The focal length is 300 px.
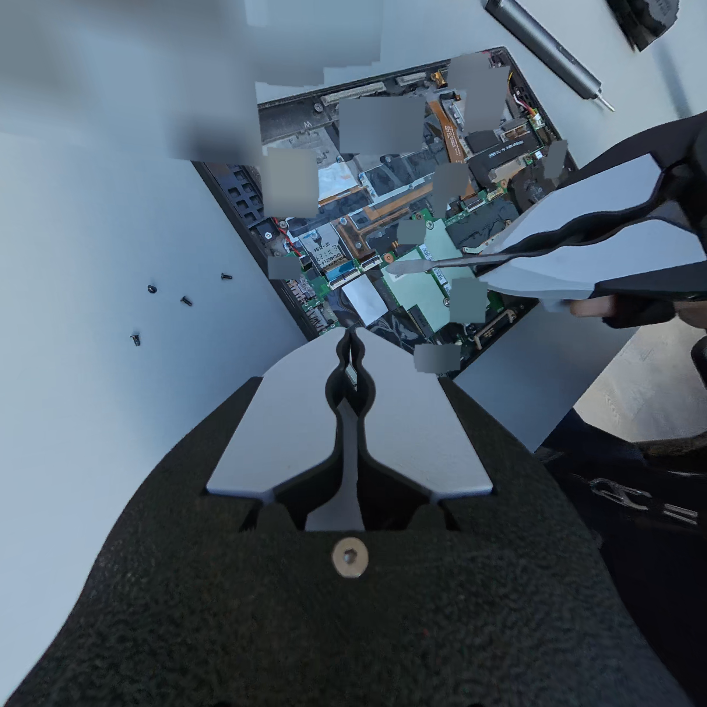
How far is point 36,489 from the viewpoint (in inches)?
5.06

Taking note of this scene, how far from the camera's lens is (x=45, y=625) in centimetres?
12.3

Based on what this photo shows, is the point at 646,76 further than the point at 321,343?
Yes

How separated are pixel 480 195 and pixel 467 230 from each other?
1.48 inches

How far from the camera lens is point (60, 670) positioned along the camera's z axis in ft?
0.134

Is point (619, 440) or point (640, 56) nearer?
point (619, 440)

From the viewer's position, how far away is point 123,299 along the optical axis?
0.491 ft

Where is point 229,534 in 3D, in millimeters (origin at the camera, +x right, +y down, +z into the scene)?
(-23, 34, 55)

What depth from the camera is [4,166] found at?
0.456 feet

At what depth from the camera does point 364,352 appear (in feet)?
0.353

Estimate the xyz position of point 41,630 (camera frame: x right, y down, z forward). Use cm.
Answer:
(-12.9, 11.5, 12.3)

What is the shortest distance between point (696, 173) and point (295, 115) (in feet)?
0.713

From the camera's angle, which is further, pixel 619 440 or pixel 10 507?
pixel 619 440

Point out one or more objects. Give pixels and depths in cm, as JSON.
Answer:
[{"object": "opened laptop", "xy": [382, 214], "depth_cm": 20.6}, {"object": "pale green board cover", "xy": [428, 291], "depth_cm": 20.8}, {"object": "white desk", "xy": [95, 382], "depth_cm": 14.1}, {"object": "thin metal spudger", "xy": [432, 263], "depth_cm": 18.5}, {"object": "grey screwdriver", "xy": [551, 53], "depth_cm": 31.0}]

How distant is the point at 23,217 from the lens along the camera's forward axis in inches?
5.47

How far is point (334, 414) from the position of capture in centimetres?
8.1

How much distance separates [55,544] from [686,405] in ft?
8.881

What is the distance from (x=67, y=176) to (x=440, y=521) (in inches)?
8.63
